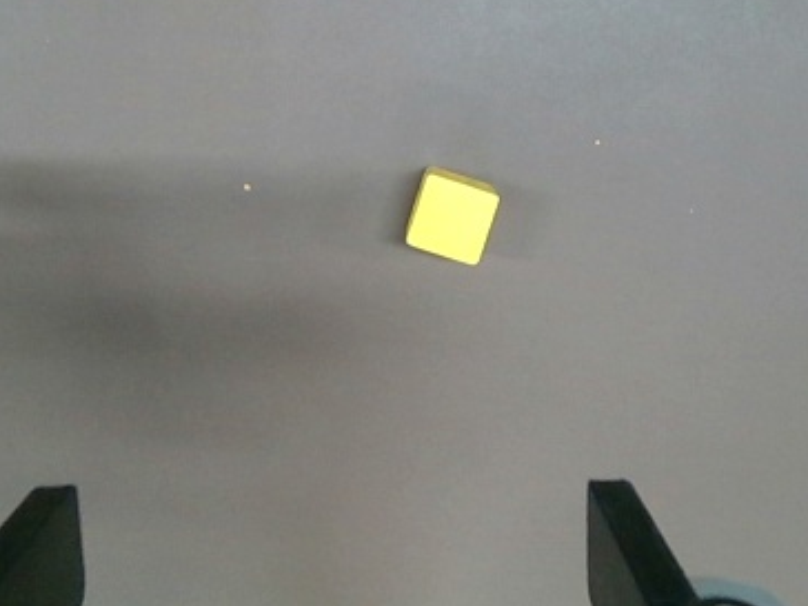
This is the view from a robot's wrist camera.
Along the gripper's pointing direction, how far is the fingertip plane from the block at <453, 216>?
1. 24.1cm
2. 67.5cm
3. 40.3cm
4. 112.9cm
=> 3
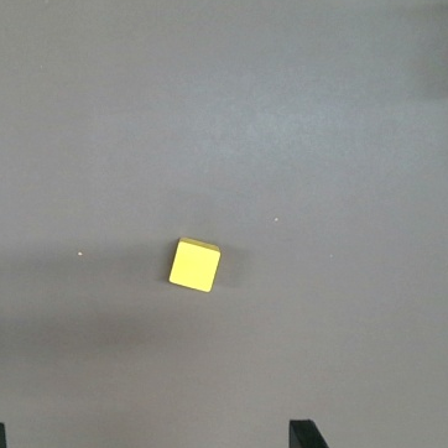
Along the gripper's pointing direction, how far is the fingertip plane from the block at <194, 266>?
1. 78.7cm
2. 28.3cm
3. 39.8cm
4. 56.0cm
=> 3
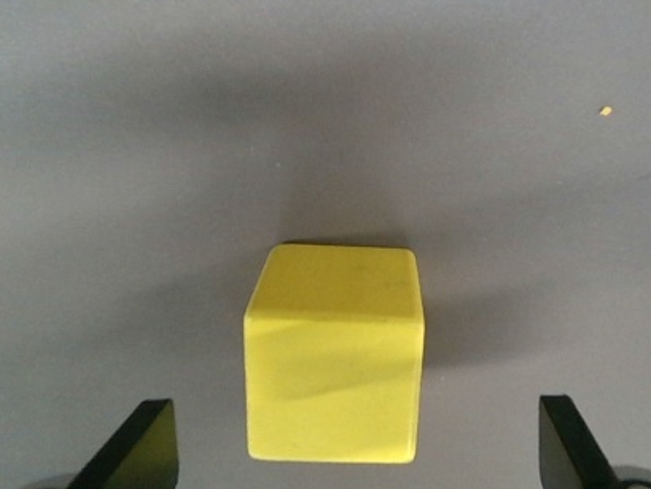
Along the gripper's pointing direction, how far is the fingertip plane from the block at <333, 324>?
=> 1.4cm
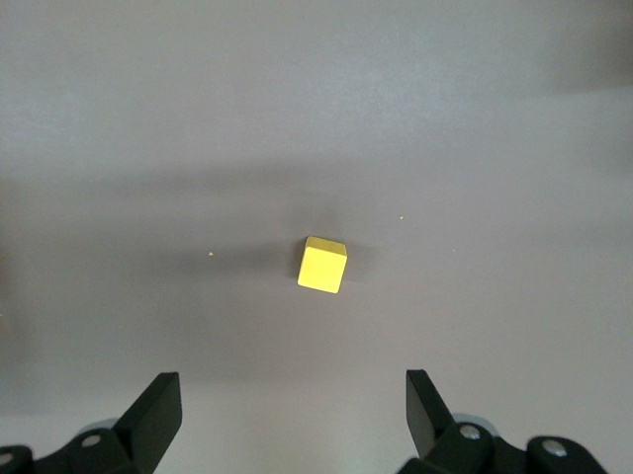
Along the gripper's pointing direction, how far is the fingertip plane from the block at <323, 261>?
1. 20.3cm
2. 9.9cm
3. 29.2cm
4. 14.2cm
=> 3
